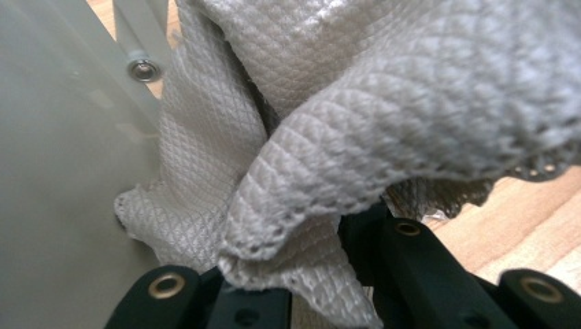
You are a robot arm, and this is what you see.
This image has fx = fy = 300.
### How far back from the lens is pixel (x=530, y=195)?
12 centimetres

### What is the depth value of the white textured cloth near (x=382, y=103)?
5 centimetres

### Depth to pixel (x=432, y=247), please.
7 centimetres

